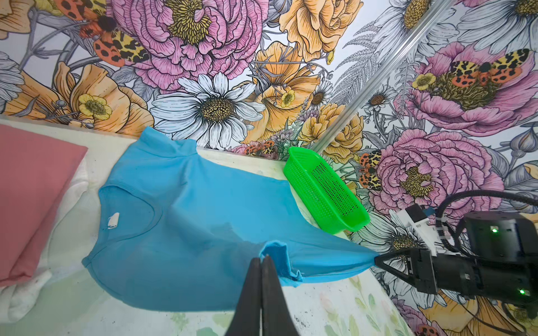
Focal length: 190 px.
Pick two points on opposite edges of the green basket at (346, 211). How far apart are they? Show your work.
Actual size ≈ 37.0 cm
Edge pixels: (293, 147), (351, 230)
Apparent size = sqrt((351 - 293)^2 + (230 - 147)^2) = 101 px
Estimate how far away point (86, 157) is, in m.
0.388
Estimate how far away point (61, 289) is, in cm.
25.0
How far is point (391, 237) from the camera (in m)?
0.711
